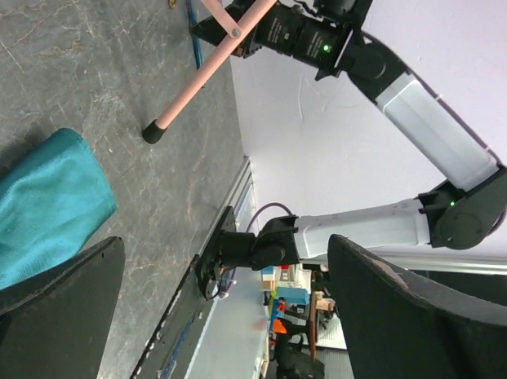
- the cloth seen at (28, 226) left-right offset: Left: 12.8 cm.
